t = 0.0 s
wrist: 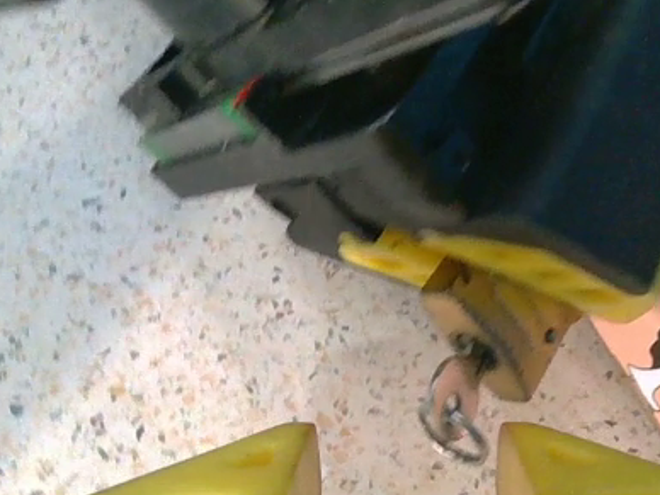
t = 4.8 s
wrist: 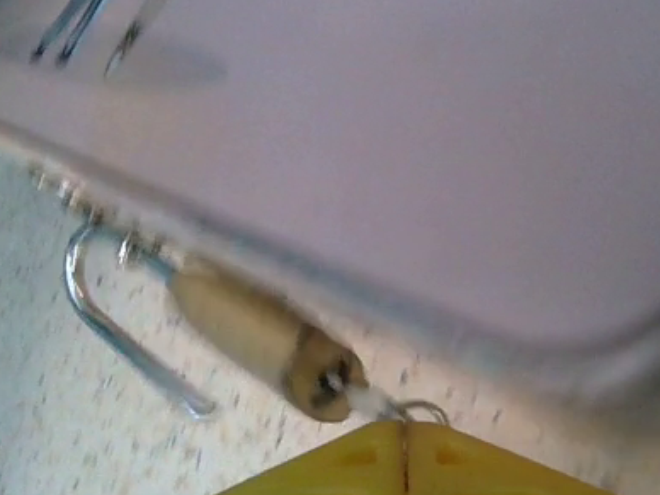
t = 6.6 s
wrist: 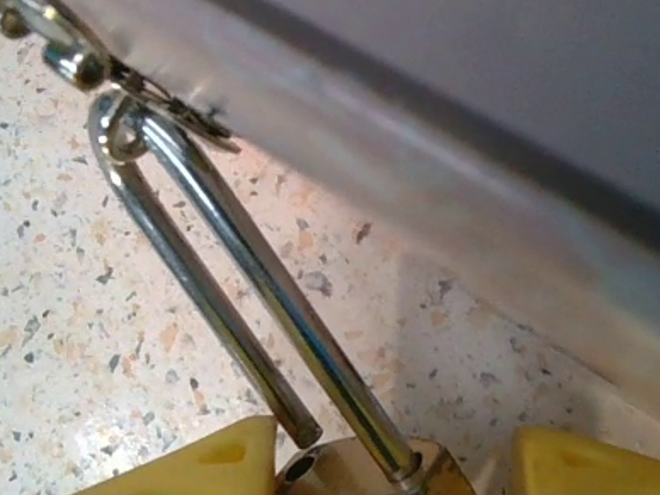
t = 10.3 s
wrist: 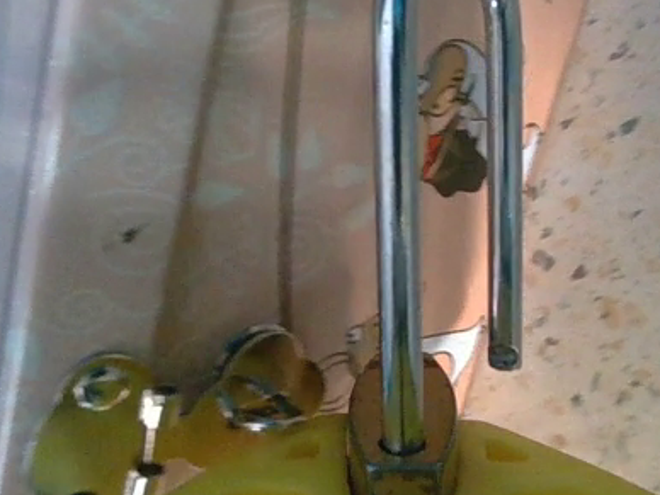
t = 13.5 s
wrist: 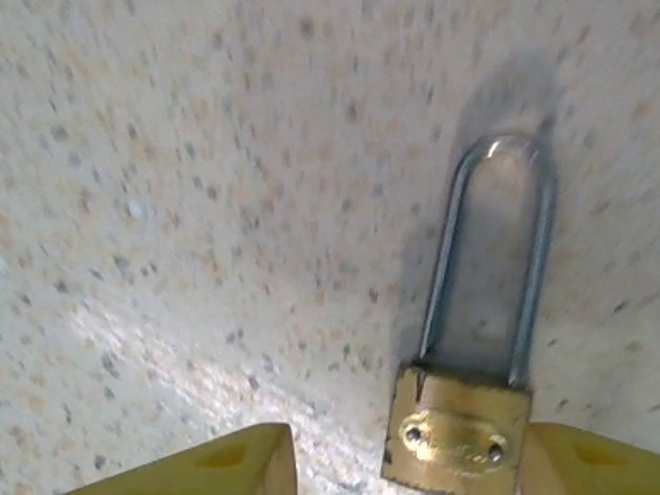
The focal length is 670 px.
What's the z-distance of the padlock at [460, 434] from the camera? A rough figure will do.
About 14 cm.

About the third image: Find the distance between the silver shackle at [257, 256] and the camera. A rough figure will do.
Estimated at 8 cm.

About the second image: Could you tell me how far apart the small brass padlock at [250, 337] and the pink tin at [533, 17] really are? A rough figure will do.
Around 6 cm, point to point.

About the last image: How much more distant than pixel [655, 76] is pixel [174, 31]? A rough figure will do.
3 cm.

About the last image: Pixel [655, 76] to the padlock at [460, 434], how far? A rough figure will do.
9 cm

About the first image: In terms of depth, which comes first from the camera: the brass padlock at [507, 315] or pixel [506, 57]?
Pixel [506, 57] is closest.

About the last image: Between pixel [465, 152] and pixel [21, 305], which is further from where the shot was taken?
Pixel [21, 305].

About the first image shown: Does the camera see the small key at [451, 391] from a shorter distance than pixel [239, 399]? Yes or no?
yes

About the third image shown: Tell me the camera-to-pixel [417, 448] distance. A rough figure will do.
I'd say 9 cm.

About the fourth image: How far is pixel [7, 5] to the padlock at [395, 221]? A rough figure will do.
I'd say 5 cm.

